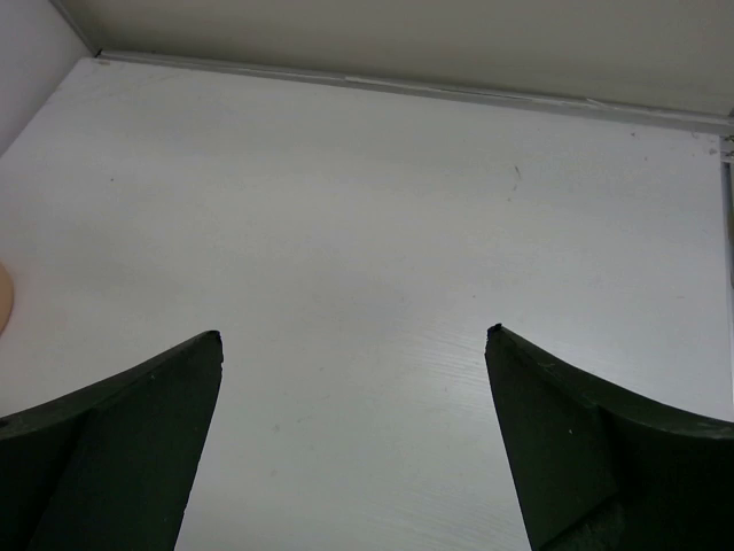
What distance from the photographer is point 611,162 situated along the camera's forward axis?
2.049ft

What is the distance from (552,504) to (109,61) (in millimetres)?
1016

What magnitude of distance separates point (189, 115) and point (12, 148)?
30.8 cm

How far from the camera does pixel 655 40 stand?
59.6 cm

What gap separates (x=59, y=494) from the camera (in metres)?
0.071

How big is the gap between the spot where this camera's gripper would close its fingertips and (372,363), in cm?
38.8

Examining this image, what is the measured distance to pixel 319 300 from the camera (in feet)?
1.878

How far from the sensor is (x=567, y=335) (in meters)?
0.521

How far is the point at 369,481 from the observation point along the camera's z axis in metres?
0.473

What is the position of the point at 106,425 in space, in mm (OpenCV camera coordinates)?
(-49, 27, 84)

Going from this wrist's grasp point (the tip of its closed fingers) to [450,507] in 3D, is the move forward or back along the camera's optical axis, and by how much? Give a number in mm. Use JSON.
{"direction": "forward", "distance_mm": 305}

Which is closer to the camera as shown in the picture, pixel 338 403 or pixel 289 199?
pixel 338 403

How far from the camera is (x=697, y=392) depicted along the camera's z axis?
18.91 inches

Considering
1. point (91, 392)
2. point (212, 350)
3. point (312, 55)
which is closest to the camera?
point (91, 392)

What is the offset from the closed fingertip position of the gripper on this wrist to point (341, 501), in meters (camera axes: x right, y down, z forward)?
(-0.024, 0.211, 0.318)

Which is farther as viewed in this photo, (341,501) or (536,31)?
(536,31)

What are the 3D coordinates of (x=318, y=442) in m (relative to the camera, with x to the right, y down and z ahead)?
(-0.056, 0.179, 0.496)

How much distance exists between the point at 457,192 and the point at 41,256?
600 mm

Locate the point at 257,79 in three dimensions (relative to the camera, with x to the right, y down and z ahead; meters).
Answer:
(-0.191, -0.340, 0.770)

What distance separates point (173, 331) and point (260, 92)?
42.5cm

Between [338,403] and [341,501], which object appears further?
[338,403]

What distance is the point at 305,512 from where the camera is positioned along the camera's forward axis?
1.529 ft

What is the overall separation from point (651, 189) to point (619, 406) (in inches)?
24.85

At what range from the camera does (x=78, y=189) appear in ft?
2.289

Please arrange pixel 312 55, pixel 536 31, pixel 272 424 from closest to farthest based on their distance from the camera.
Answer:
pixel 272 424, pixel 536 31, pixel 312 55

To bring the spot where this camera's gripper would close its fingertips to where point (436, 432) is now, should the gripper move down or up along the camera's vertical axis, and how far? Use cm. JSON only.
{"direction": "down", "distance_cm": 14.6}

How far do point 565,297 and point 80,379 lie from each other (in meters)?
0.589
